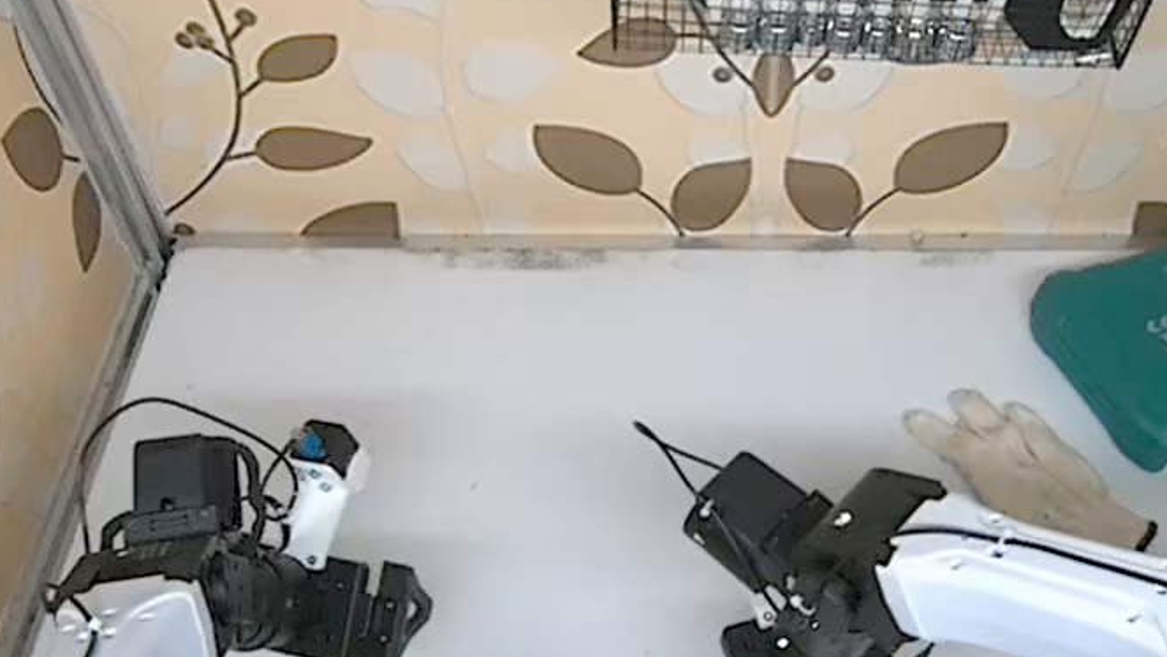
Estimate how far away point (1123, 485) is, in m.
1.064
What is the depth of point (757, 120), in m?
1.152
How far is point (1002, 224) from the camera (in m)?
1.249
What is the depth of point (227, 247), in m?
1.240
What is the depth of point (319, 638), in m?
0.808
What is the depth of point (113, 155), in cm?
116.8
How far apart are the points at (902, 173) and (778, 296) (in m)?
0.164
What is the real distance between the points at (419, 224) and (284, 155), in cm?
13.9
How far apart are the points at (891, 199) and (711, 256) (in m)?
0.180
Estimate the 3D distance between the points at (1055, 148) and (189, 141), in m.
0.791
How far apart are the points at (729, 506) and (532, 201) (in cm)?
56.6
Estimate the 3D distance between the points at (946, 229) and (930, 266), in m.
0.060
